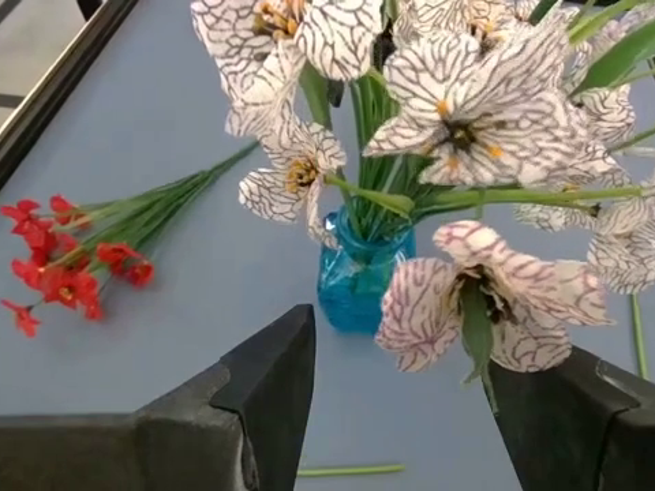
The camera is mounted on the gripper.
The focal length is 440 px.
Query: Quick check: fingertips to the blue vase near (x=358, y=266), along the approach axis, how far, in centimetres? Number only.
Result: 17.2
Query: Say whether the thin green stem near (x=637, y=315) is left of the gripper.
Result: no
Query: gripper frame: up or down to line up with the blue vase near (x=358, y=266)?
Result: down
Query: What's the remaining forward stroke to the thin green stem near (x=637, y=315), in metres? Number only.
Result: 0.248
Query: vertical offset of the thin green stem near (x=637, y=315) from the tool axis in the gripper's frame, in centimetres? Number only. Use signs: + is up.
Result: -13.1
